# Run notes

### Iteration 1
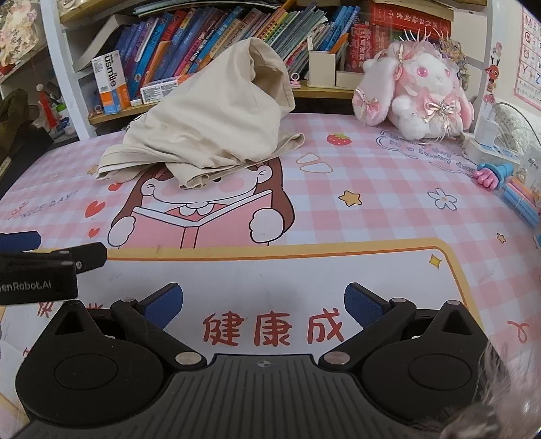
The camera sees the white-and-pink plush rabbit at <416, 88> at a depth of 303 mm.
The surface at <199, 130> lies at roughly 281 mm from the camera.
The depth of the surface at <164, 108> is 289 mm.

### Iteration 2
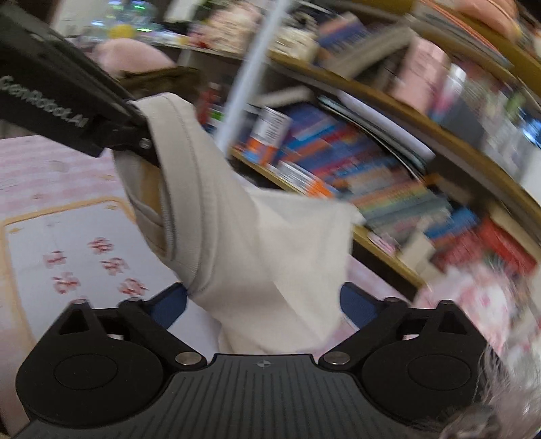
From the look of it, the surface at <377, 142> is 516 mm from the camera.
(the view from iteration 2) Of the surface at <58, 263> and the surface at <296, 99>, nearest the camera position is the surface at <58, 263>.
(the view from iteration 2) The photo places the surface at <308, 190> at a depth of 578 mm.
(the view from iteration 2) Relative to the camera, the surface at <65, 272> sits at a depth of 204 mm.
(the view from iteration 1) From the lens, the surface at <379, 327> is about 69 mm away.
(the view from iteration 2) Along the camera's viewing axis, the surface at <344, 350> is 59 mm out.
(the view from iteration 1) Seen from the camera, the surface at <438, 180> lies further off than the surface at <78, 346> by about 226 mm.
